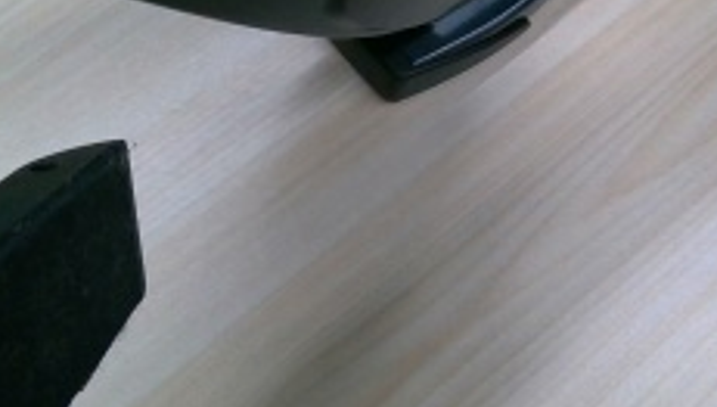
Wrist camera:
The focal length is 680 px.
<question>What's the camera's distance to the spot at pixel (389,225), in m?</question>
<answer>0.185 m.</answer>
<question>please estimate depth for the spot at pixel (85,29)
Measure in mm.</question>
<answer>198 mm.</answer>
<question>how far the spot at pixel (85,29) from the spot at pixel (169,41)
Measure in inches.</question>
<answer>0.9 in.</answer>
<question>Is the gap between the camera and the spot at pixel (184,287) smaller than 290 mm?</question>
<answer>Yes.</answer>
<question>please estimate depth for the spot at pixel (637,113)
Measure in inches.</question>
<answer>7.7 in.</answer>
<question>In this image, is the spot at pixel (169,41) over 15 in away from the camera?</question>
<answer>No.</answer>
